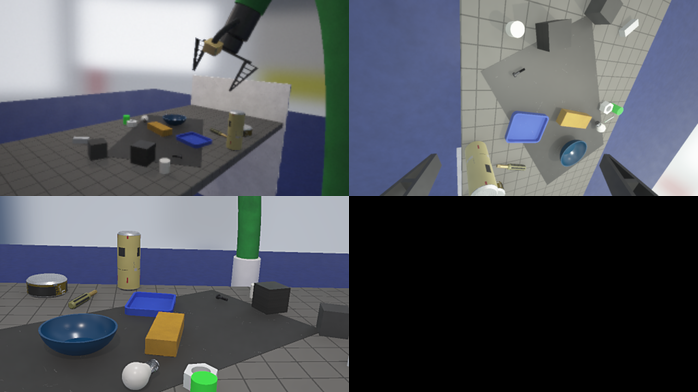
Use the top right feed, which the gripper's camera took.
Projected onto the approach axis, the distance from the fingertips to the screwdriver at column 512, row 167 comes to 0.217 meters.
Compared with the fingertips, the block at column 603, row 10 sits off to the side by 0.172 meters right.
Distance from the claw tips to the cylinder at column 514, row 28 is estimated at 0.242 meters.
The side of the gripper that the screwdriver at column 512, row 167 is on is the left.
Distance from the claw tips to the can at column 480, row 170 is estimated at 0.237 meters.
To aim the arm at the cube at column 554, row 34, jog it 0.061 meters right and 0.047 meters up.
From the fingertips, the distance to the tray comes to 0.324 meters.
